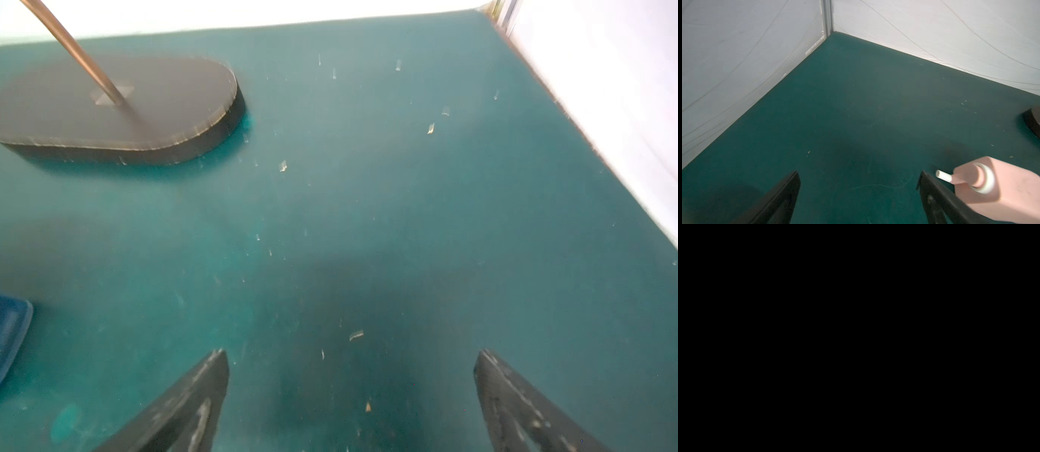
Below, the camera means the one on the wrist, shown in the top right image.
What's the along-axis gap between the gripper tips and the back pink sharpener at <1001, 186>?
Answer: approximately 31mm
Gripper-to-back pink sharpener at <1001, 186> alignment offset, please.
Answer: right: 168mm, down: 54mm
